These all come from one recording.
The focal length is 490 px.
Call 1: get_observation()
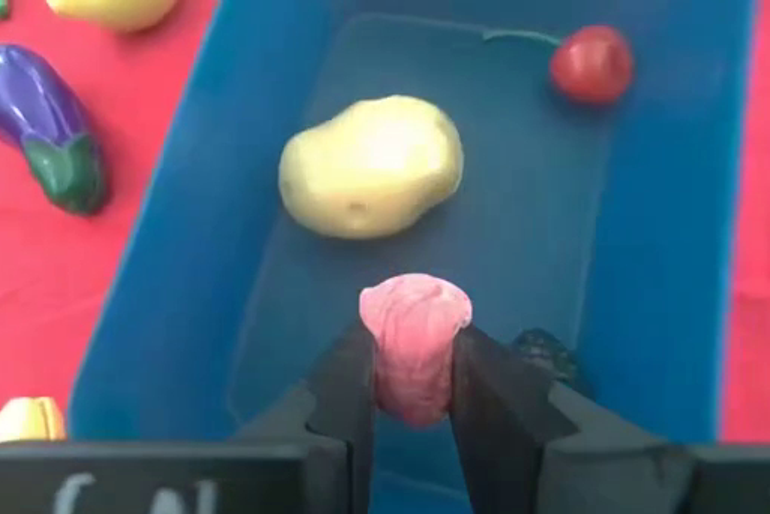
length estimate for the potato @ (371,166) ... 6 cm.
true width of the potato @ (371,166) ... 4 cm.
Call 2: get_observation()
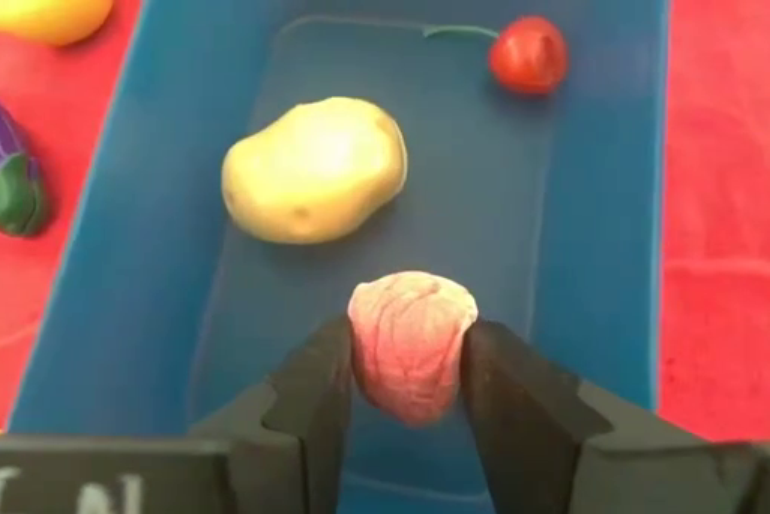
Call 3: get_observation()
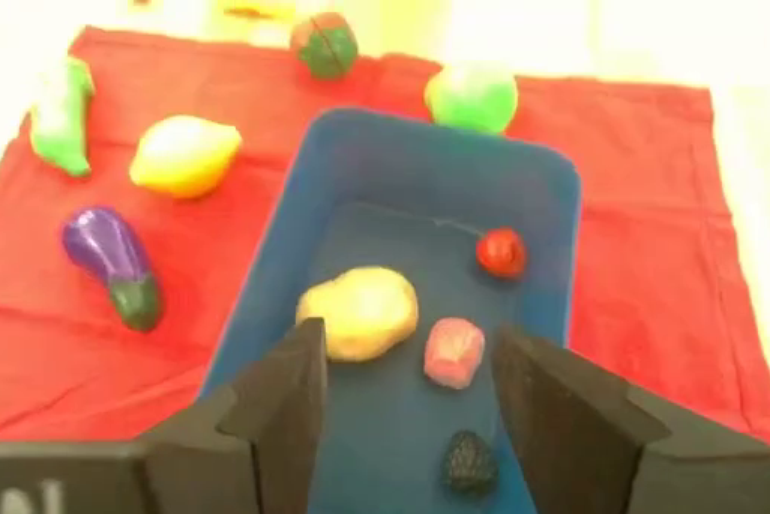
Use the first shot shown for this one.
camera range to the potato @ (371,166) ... 14 cm.
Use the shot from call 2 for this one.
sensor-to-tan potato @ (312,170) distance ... 14 cm.
